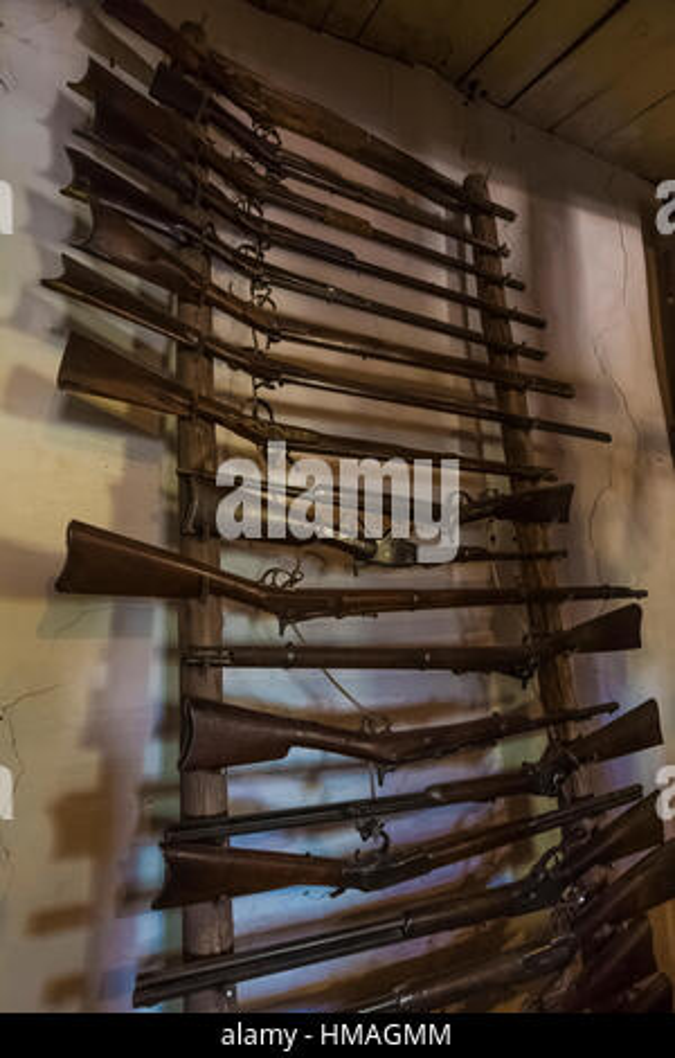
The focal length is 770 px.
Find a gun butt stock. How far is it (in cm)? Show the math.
Position in the image: (237, 874)
Endpoints: (165, 876), (340, 867)
Apparent span = sqrt((340 - 165)**2 + (876 - 867)**2) = 175 px
Actual span ~ 33.9 cm
Distance = focal length * actual span / apparent span = 770 * 33.9 / 175 = 149.2 cm
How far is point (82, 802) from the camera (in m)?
1.564
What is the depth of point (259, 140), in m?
2.100
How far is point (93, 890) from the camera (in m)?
1.539
